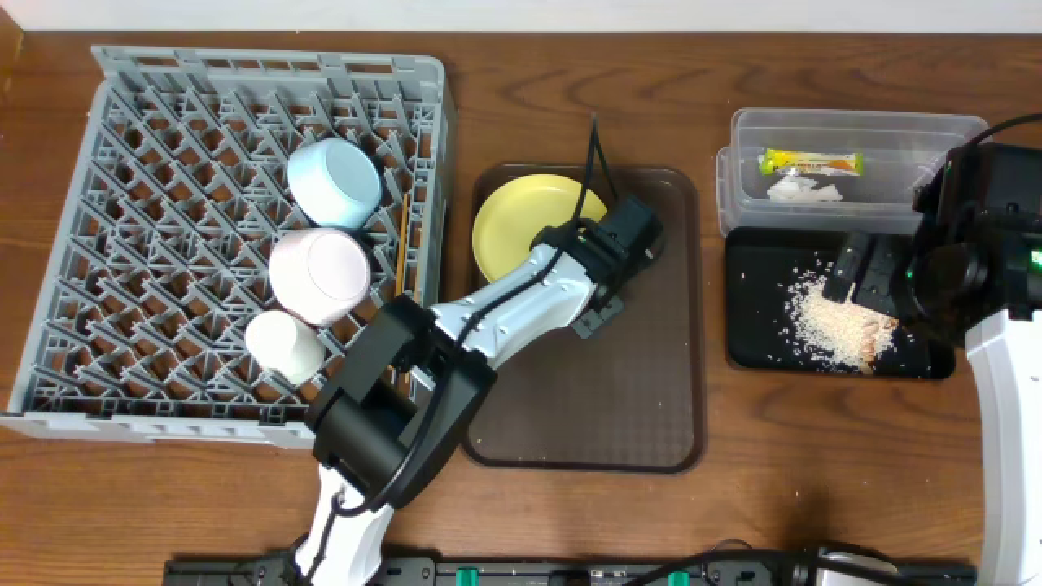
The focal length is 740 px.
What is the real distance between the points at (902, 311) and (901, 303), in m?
0.01
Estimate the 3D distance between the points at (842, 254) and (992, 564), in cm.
30.7
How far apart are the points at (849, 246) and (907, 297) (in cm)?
7.8
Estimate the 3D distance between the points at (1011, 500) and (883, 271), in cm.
26.0
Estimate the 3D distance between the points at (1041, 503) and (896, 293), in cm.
25.0
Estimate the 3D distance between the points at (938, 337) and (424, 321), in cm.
44.7
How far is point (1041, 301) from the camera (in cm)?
44.8
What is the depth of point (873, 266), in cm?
64.2
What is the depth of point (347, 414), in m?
0.51
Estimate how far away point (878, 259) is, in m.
0.64
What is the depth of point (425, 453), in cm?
48.6
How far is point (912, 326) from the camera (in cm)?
64.1
